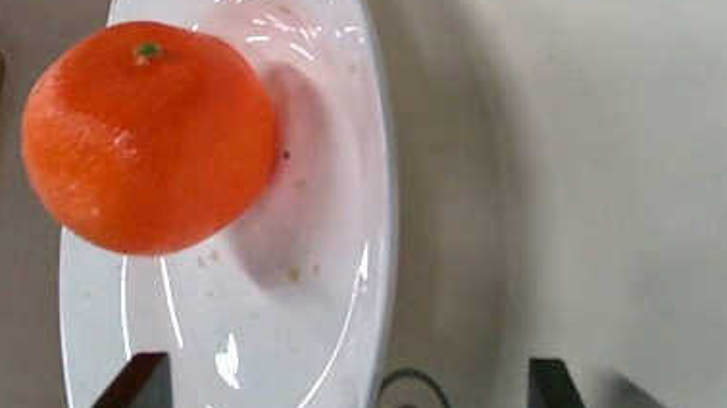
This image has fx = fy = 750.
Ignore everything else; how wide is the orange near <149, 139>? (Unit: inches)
2.8 inches
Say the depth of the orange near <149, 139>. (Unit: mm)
201 millimetres
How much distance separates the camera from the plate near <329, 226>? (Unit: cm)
21.9 centimetres
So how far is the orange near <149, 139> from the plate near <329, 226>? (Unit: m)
0.057 metres
